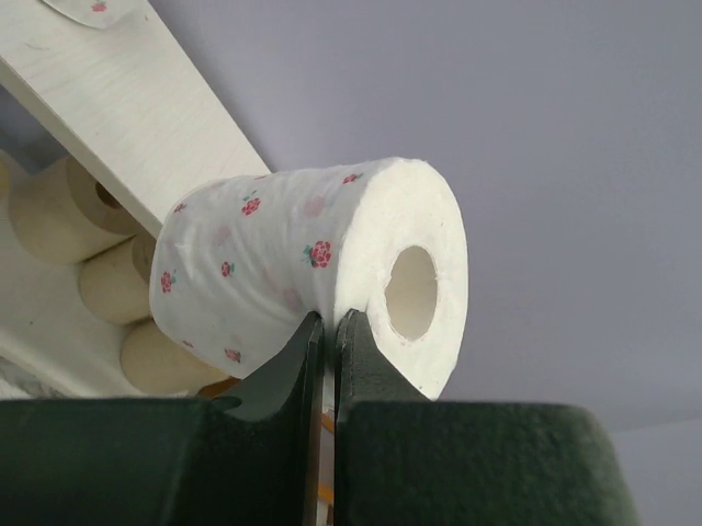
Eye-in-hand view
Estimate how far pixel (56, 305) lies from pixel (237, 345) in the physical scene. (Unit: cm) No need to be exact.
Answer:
48 cm
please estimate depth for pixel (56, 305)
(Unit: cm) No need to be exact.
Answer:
52 cm
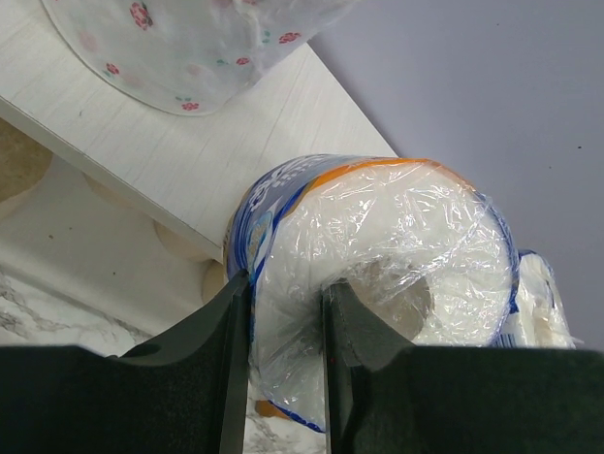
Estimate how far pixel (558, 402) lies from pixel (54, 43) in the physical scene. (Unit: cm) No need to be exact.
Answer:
22 cm
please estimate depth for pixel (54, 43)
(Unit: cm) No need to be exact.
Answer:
17 cm
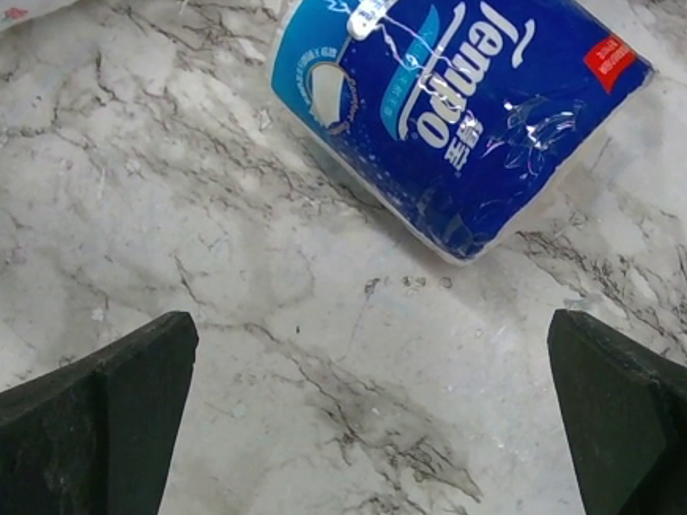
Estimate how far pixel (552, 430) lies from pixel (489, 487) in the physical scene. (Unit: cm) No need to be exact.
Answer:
4 cm
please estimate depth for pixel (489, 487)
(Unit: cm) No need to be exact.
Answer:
28 cm
